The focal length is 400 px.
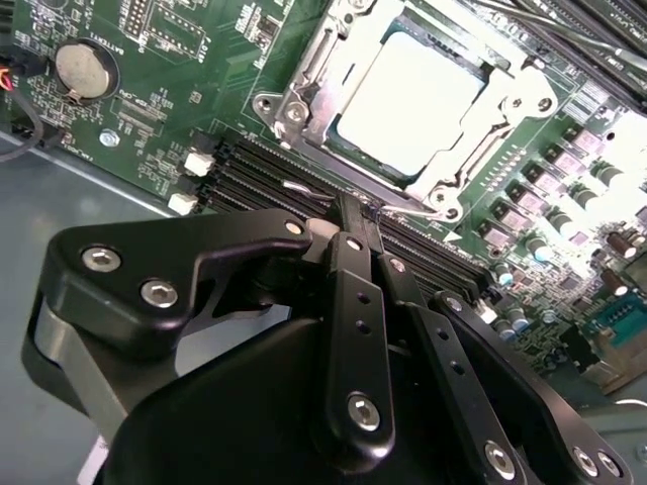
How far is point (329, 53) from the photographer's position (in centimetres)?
14.3

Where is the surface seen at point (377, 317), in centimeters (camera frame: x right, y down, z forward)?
(1.2, 1.7, 8.8)

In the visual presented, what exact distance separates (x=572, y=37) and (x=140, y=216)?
18.2 centimetres

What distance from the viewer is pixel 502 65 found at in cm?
14.6

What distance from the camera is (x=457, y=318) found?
4.39 inches

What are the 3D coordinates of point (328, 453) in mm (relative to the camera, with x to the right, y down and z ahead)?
(1, 32, 60)

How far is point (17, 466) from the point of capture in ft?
0.894

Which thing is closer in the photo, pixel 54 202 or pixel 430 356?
pixel 430 356

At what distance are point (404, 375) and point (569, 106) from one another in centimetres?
13.2

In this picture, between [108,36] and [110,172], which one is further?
[110,172]

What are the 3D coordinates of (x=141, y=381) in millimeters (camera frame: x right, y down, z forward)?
(-30, 23, 66)

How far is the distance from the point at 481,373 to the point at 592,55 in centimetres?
12.2

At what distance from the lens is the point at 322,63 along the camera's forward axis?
14.5 centimetres

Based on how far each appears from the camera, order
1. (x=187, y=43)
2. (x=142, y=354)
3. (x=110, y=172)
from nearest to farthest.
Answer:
(x=142, y=354) < (x=187, y=43) < (x=110, y=172)

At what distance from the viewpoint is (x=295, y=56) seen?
150 millimetres

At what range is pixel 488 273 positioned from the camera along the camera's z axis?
19.4cm

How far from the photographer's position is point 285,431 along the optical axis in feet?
0.204

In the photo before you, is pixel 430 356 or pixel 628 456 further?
pixel 628 456

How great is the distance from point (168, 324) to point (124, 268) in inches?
0.56

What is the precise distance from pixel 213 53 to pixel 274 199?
0.063 m

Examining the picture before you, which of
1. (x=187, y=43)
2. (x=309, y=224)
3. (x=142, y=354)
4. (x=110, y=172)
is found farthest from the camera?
(x=110, y=172)

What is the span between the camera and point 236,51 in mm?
150

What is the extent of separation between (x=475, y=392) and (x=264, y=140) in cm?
12.7
